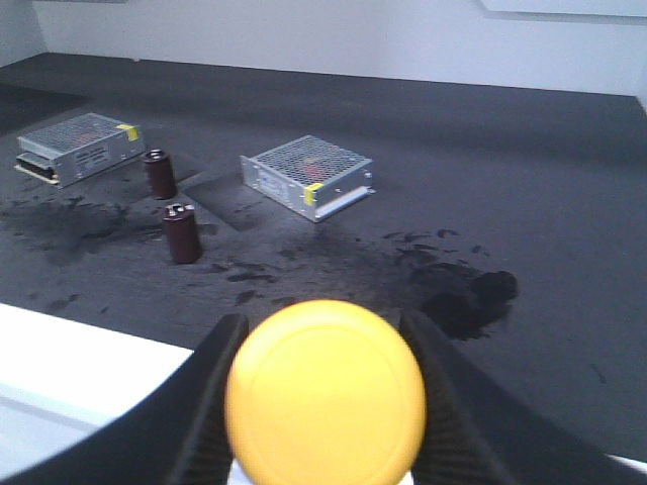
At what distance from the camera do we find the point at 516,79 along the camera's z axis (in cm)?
91.1

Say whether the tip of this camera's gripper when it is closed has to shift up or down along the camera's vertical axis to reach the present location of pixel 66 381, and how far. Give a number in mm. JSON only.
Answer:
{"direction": "down", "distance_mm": 74}

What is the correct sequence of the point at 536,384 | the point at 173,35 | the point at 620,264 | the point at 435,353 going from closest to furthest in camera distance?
the point at 435,353
the point at 536,384
the point at 620,264
the point at 173,35

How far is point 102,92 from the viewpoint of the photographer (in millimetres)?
922

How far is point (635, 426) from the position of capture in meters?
0.329

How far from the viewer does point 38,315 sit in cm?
39.1

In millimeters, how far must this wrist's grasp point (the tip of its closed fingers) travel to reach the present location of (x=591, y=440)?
286

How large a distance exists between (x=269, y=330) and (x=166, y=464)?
3.3 centimetres

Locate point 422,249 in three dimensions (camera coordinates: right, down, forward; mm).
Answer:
(99, 23, 497)

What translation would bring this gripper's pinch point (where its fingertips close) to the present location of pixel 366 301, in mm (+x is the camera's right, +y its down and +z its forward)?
(38, 35, 313)

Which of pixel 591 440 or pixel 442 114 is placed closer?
pixel 591 440

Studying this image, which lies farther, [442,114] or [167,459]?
[442,114]

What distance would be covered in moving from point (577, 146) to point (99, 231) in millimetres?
623

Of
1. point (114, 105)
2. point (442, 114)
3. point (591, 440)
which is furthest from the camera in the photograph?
point (114, 105)

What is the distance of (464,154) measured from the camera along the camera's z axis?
682 millimetres

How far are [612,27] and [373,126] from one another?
0.436 metres

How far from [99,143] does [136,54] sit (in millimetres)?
569

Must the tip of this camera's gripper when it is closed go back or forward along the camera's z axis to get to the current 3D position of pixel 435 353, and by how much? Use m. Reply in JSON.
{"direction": "back", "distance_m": 0.025}

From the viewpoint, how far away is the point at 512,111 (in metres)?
0.811

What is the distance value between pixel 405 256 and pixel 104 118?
1.546ft

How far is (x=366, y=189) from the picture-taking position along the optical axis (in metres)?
0.582

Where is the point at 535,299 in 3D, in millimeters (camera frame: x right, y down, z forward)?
(184, 63, 434)

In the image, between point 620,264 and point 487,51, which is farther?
point 487,51

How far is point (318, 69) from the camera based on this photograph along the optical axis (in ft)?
3.310

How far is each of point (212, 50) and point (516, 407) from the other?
3.570ft

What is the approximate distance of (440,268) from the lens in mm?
471

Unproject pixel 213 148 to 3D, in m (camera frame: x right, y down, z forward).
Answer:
(-0.154, -0.111, 0.708)
